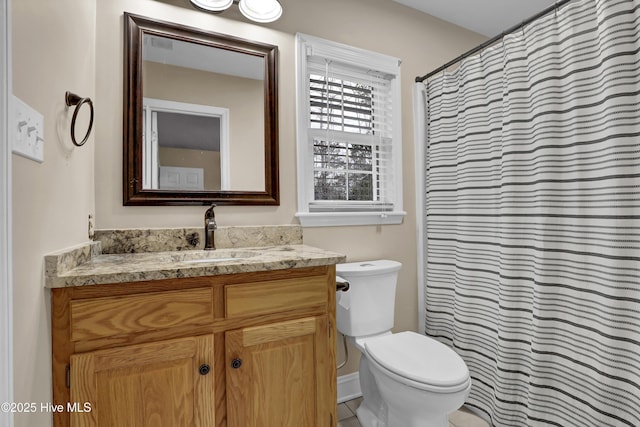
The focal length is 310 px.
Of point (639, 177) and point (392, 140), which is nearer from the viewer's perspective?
point (639, 177)

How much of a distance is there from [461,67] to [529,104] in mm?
552

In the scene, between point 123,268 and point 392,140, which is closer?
point 123,268

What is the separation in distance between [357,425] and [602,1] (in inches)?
87.2

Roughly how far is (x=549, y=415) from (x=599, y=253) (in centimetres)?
77

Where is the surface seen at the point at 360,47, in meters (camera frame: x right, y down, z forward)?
(0.26, -1.07, 1.97)

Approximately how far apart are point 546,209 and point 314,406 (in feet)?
4.35

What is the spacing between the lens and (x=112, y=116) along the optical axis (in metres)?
1.39

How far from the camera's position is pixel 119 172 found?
1.41 metres

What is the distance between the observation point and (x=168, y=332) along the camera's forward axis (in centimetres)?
101

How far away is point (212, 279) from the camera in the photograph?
3.50ft

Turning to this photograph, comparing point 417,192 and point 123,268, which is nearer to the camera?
point 123,268

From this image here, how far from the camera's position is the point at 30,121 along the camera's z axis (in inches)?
30.7

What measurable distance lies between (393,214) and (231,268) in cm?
127

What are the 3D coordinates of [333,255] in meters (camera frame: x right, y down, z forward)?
(0.06, 0.17, 1.27)

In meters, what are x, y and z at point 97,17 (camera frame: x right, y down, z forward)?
(-0.99, -0.87, 1.37)

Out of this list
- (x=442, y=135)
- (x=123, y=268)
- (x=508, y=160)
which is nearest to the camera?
(x=123, y=268)

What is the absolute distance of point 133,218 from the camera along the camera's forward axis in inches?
56.1

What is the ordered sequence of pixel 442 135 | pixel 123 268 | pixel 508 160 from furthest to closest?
pixel 442 135 > pixel 508 160 > pixel 123 268

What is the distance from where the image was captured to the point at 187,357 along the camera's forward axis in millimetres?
1022

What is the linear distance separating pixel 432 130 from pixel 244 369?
1828mm

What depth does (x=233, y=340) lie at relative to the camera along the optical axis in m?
1.09

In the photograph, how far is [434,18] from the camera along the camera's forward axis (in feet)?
7.39
